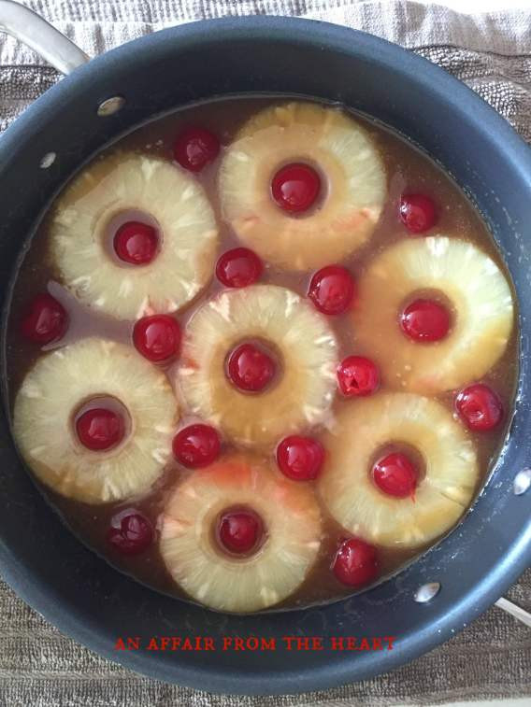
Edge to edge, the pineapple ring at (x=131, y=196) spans 8.0 centimeters.
